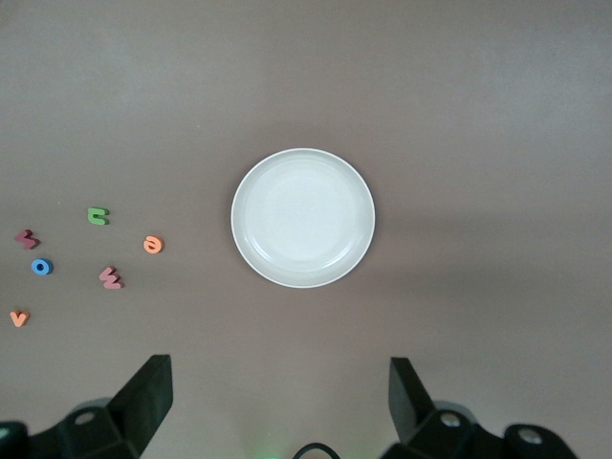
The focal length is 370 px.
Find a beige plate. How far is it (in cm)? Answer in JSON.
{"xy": [302, 216], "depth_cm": 53.2}
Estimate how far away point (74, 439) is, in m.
0.097
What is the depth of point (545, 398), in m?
0.614
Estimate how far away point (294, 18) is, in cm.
47.1
